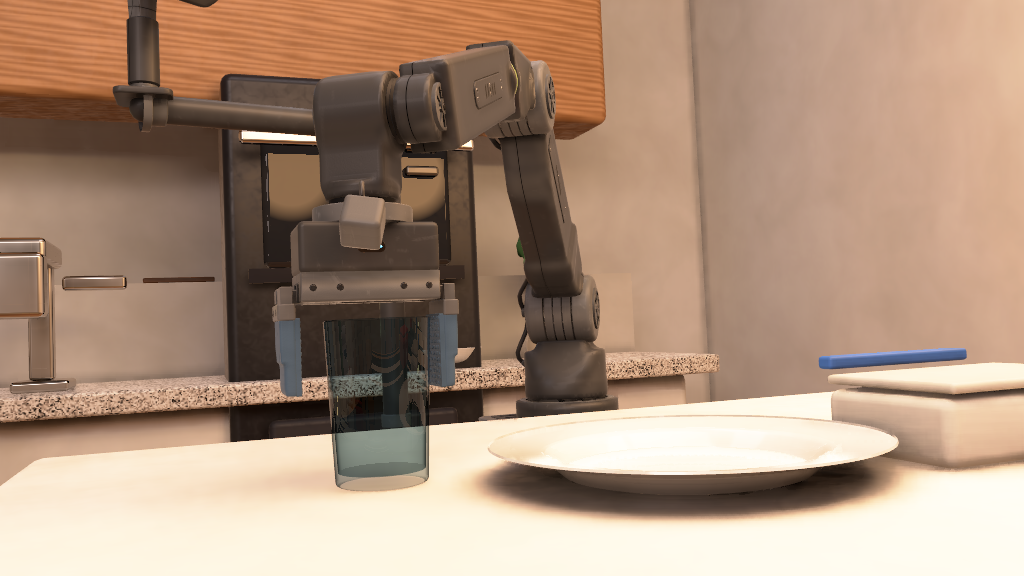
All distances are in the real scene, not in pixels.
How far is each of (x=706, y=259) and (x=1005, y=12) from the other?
1.620m

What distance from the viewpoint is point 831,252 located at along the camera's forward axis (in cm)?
299.4

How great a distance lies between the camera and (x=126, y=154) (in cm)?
296.5

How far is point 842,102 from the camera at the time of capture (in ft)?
9.597

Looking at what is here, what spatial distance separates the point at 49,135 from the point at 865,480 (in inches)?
120.00

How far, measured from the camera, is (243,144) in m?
2.362

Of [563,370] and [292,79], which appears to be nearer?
[563,370]

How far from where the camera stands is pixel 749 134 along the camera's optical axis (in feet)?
11.223

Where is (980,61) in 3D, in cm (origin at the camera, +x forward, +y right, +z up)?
(240.8, 133.9, 64.7)

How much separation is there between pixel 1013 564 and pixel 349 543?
28.7 cm

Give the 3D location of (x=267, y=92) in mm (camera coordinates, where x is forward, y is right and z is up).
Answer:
(2393, -694, 555)

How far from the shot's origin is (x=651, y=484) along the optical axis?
0.477 meters

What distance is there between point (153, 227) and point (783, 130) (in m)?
2.352

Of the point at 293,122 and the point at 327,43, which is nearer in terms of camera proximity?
the point at 293,122

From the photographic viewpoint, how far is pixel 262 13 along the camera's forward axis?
8.326 ft

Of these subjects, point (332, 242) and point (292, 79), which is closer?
point (332, 242)

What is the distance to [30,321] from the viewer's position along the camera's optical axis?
7.362 feet

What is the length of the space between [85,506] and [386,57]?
2305mm

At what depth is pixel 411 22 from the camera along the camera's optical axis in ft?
8.851

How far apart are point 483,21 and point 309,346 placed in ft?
3.991

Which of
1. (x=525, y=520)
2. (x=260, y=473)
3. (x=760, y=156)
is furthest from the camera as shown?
(x=760, y=156)

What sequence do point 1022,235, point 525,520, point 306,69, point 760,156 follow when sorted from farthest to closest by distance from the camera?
point 760,156 > point 306,69 > point 1022,235 > point 525,520

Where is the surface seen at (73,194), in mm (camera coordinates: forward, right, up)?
(2900, -1509, 322)
